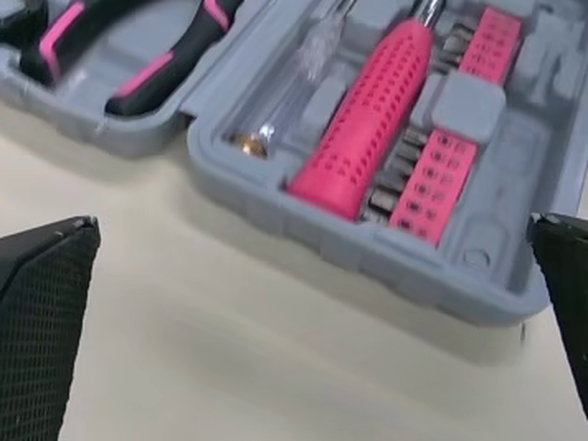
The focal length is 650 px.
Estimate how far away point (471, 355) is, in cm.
18.7
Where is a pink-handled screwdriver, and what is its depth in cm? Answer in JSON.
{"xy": [336, 177], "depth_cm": 20.2}
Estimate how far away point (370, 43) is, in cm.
24.9
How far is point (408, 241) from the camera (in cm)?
18.8
